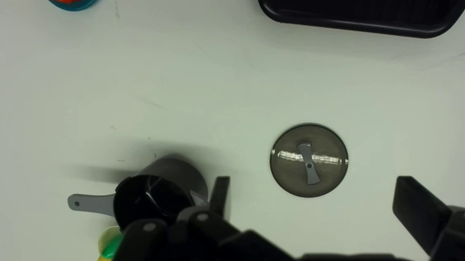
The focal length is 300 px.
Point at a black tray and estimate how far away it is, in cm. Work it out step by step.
Pixel: (349, 25)
Endpoints: (271, 19), (458, 19)
Size in the image = 458 - 271 = 187 px
Real size: about 21.8 cm
Distance = focal length * real size / size in the image = 300 * 21.8 / 187 = 35.0 cm
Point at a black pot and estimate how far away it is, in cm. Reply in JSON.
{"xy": [180, 172], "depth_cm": 41.7}
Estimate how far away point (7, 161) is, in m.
0.500
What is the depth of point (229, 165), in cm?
46.3
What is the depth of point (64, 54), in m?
0.440
